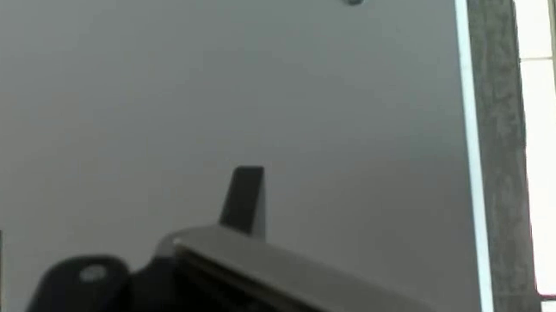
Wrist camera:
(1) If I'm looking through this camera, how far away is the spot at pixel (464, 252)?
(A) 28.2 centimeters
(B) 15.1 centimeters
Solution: A
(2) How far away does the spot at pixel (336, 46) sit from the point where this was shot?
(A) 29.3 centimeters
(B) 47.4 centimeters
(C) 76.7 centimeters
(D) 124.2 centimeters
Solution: A
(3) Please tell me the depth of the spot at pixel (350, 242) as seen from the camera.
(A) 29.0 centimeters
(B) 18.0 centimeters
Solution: A
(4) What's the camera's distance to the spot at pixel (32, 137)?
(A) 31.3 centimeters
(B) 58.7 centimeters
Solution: A
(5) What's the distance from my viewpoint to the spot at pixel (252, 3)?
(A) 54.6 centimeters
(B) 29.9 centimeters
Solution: B
